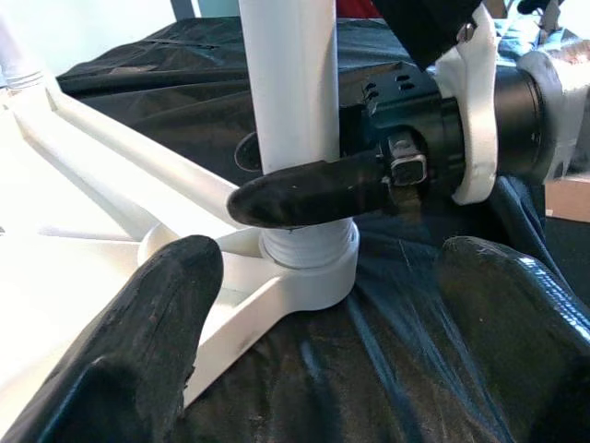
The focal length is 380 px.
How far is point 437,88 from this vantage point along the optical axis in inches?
5.81

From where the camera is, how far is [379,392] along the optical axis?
0.575 ft

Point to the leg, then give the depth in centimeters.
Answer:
(290,83), 14.3 centimeters

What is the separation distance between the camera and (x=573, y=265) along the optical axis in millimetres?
223

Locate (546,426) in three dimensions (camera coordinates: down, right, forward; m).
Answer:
(0.035, 0.043, 0.064)

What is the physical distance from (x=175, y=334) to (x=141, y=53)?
560 millimetres

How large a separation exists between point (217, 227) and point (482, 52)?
16.3 cm

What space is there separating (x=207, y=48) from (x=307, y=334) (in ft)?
1.493

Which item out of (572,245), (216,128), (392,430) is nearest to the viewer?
(392,430)

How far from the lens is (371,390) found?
0.176 meters

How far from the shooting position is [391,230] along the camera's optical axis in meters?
0.250

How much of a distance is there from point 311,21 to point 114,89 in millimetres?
417

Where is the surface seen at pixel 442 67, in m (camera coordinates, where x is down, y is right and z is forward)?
(-0.059, 0.056, 0.144)

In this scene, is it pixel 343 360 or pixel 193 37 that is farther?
pixel 193 37

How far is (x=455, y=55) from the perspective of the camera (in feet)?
0.440

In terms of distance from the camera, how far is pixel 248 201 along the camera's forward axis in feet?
0.540

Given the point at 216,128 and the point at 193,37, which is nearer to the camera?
the point at 216,128

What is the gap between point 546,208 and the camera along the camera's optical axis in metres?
0.256
